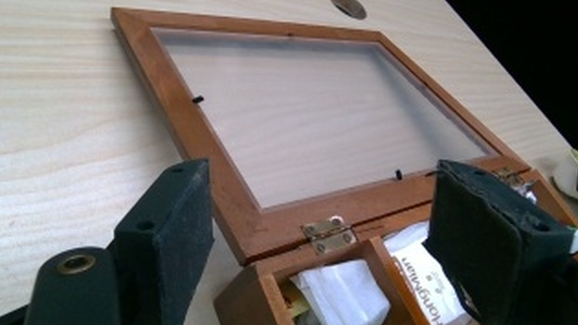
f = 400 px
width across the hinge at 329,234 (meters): 0.014
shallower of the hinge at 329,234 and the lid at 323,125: hinge
